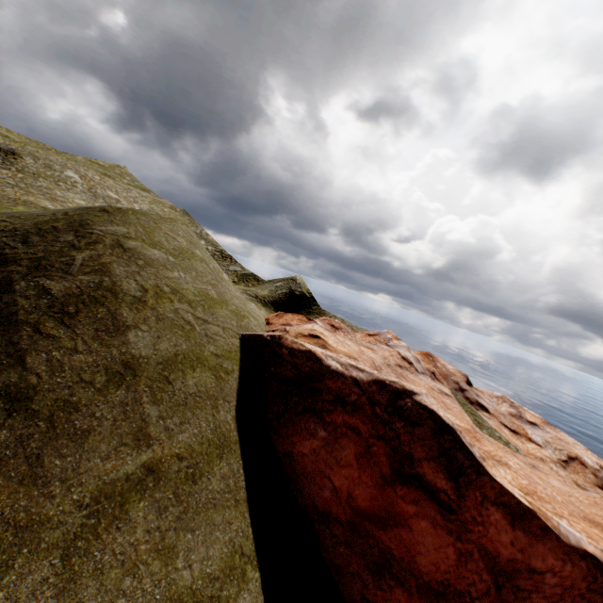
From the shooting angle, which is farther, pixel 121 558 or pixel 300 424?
pixel 300 424

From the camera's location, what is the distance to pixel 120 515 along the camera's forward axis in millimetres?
8859

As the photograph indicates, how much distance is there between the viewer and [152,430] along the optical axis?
1068 centimetres

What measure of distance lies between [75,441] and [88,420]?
65 cm

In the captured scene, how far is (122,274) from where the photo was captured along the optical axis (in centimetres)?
1364

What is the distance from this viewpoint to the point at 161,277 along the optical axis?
49.3 ft

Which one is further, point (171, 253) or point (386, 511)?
point (171, 253)

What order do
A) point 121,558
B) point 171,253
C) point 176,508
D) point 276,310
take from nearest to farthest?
point 121,558 → point 176,508 → point 171,253 → point 276,310

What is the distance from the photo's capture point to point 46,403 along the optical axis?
9367 millimetres

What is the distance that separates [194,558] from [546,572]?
1230 cm

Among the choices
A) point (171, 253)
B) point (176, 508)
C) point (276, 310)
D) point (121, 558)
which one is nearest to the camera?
point (121, 558)

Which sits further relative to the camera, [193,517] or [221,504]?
[221,504]

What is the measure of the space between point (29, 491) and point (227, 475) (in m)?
5.89

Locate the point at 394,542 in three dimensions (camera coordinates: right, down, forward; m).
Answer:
(3.73, 9.68, 12.12)

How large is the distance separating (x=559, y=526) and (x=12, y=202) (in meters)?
39.2

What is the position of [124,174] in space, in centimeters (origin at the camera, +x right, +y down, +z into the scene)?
(-3907, -2803, 6669)

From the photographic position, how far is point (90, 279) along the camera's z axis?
42.0 ft

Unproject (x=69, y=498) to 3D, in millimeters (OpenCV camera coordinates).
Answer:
(-6475, 5503, 8406)

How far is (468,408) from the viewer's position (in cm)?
2655

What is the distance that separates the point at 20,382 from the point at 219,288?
1011cm

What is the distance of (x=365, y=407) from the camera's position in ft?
46.0

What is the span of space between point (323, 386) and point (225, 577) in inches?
305

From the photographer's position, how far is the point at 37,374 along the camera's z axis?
969 centimetres
